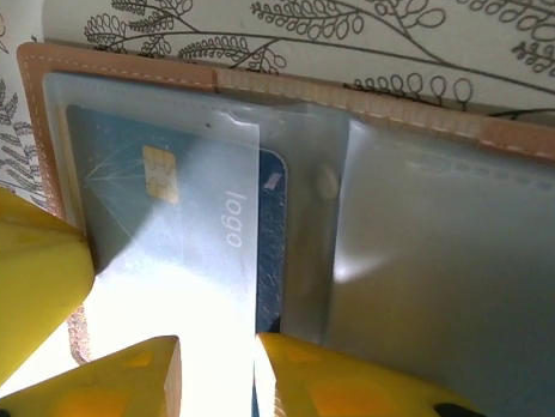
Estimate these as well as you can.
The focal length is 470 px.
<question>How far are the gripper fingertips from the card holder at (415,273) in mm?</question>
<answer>43</answer>
